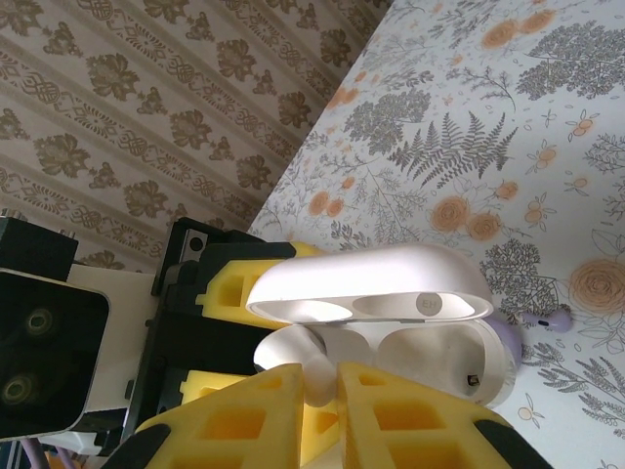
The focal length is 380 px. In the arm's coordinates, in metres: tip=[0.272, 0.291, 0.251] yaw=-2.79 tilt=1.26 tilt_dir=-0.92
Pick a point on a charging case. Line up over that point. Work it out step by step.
Charging case: pixel (400, 310)
Going straight down, the gripper lands at: (320, 379)
Gap right in the image: about 0.017 m
Gap up in the image: about 0.018 m
Image right, in the arm's axes = (cos(yaw), sin(yaw)) = (cos(-2.79), sin(-2.79)) = (-0.939, -0.344)
Image up, in the arm's axes = (-sin(yaw), cos(yaw)) = (0.344, -0.939)
Move = gap right * image right + gap up * image up = 0.017 * (-0.939, -0.344) + 0.018 * (0.344, -0.939) = (-0.010, -0.023) m
Target = tip + move = (0.272, 0.291) + (-0.010, -0.023) = (0.262, 0.268) m
Length of the move = sqrt((-0.010)^2 + (-0.023)^2) = 0.025 m
Lined up before the move (within 0.02 m)? 0.025 >= 0.02, so no
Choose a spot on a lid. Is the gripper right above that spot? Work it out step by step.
Lid: pixel (420, 282)
Going straight down, the gripper lands at: (320, 379)
Gap right in the image: about 0.034 m
Gap up in the image: about 0.010 m
Image right, in the arm's axes = (cos(yaw), sin(yaw)) = (cos(-2.79), sin(-2.79)) = (-0.939, -0.344)
Image up, in the arm's axes = (-sin(yaw), cos(yaw)) = (0.344, -0.939)
Move = gap right * image right + gap up * image up = 0.034 * (-0.939, -0.344) + 0.010 * (0.344, -0.939) = (-0.028, -0.021) m
Target = tip + move = (0.272, 0.291) + (-0.028, -0.021) = (0.244, 0.270) m
Length of the move = sqrt((-0.028)^2 + (-0.021)^2) = 0.035 m
Lined up (within 0.02 m)? 0.035 >= 0.02, so no
